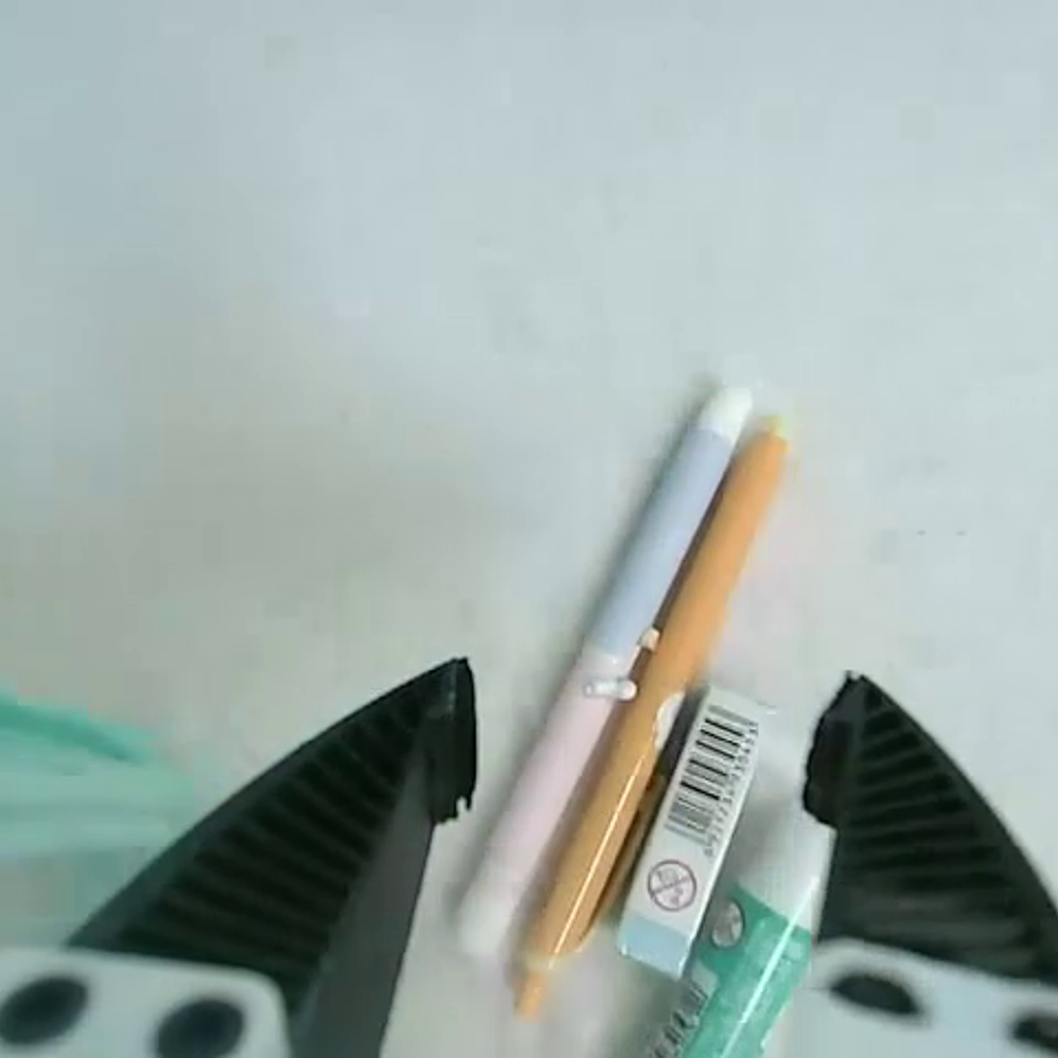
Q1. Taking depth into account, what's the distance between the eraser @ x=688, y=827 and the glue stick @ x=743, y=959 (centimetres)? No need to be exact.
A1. 3 centimetres

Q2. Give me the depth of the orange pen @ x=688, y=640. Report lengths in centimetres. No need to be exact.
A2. 23 centimetres

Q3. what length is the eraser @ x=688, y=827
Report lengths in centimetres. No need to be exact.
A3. 6 centimetres

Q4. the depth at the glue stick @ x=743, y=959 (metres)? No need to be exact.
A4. 0.21 metres

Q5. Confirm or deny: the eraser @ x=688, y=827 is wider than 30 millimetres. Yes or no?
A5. no

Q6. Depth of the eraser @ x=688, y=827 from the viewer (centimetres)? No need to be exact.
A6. 22 centimetres

